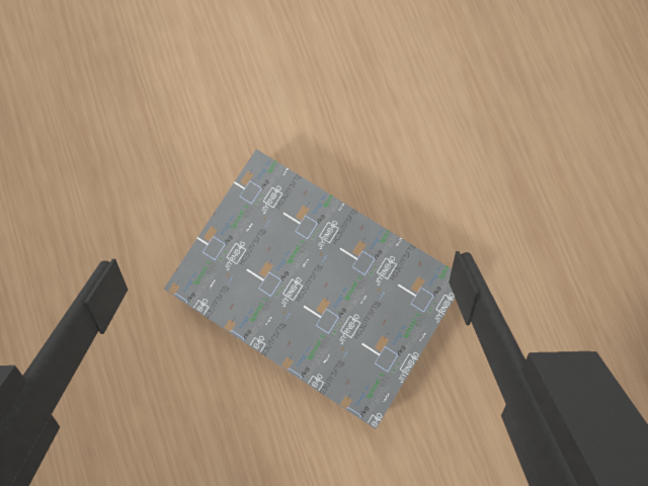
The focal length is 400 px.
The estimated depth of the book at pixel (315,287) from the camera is 31.2cm.
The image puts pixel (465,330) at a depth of 33.1cm.
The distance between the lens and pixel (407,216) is 34.2cm.
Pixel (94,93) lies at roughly 36.1cm from the camera.
